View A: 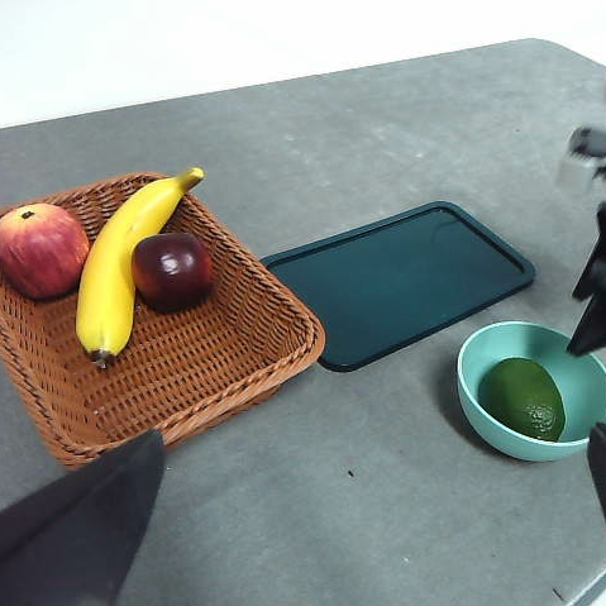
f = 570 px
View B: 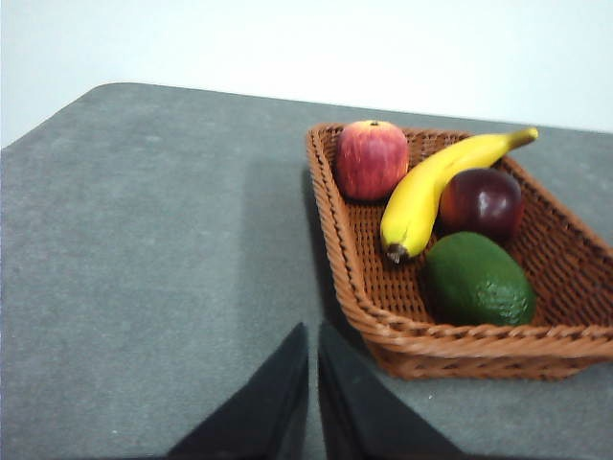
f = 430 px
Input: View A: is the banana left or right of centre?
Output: Left
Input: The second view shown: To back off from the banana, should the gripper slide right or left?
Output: Left
